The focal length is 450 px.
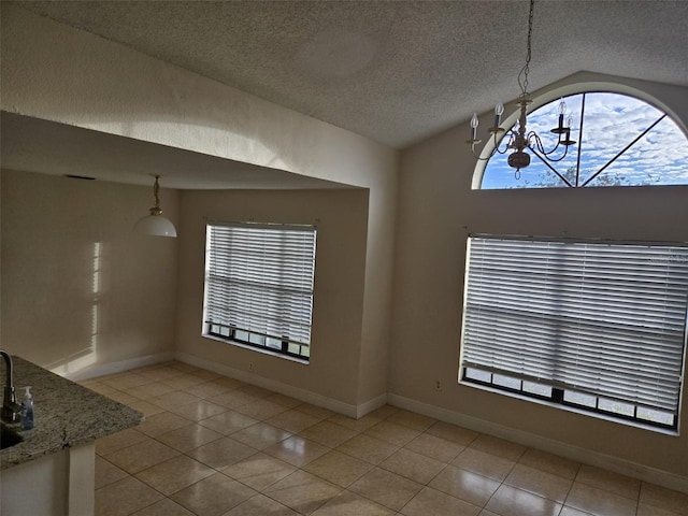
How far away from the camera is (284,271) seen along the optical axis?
5.19 metres

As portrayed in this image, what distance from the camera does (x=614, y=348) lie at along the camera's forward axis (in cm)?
369

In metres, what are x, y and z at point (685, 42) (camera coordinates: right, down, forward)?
(2.05, -1.30, 2.72)

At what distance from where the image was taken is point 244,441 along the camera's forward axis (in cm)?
396

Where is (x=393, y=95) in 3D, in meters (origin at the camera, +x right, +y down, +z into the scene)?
(0.39, -1.26, 3.49)

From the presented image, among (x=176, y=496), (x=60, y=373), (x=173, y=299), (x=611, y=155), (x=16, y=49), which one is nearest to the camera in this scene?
(x=16, y=49)

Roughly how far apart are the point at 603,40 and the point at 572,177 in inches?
46.7

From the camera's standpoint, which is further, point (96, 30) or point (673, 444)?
point (673, 444)

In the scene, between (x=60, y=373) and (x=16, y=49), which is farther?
(x=60, y=373)

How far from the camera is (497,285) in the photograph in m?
4.23

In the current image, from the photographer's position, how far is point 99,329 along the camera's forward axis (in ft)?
17.7

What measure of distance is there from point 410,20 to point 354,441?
3361mm

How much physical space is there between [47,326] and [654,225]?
19.3 feet

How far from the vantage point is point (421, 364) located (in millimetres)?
4684

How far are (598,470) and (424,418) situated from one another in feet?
5.12

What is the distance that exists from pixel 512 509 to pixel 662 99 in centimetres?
322

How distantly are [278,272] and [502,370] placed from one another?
2608mm

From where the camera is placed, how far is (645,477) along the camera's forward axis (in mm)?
3562

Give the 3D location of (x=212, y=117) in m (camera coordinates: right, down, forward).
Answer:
(-0.80, -0.85, 2.75)

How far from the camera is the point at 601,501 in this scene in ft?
10.8

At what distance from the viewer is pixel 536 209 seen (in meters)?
3.98

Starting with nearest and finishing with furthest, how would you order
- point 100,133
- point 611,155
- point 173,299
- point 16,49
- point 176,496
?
1. point 16,49
2. point 100,133
3. point 176,496
4. point 611,155
5. point 173,299

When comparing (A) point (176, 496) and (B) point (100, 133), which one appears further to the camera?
(A) point (176, 496)
